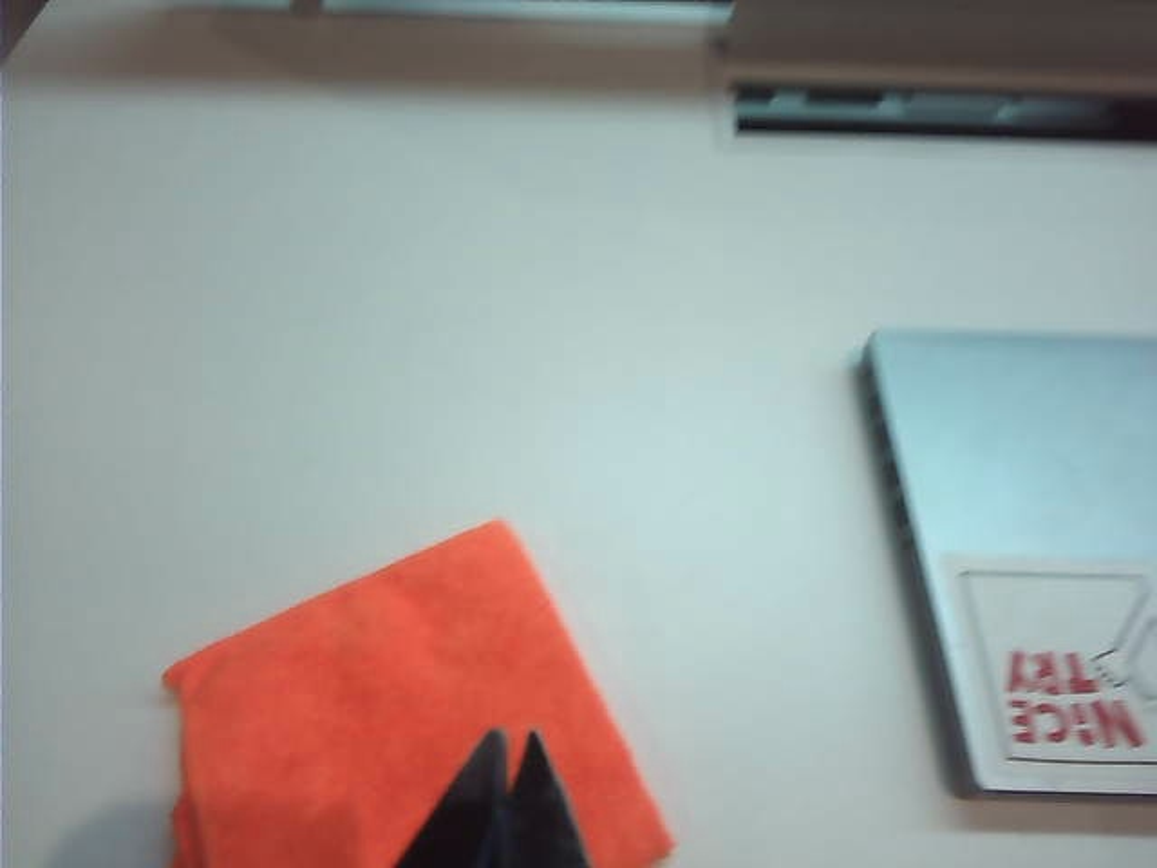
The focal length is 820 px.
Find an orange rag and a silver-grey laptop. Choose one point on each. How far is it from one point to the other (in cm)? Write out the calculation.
Orange rag: pixel (335, 715), depth ≈ 31.9 cm
Silver-grey laptop: pixel (1018, 438), depth ≈ 39.2 cm
Offset in the image plane ≈ 32.0 cm
Depth offset = 39.2 - 31.9 = 7.3 cm
Total distance = √(offset in the image plane² + depth offset²) = √(32.0² + 7.3²) = 32.8 cm
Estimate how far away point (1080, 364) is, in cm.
42.0
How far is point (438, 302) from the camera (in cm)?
46.9
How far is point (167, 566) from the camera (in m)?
0.371
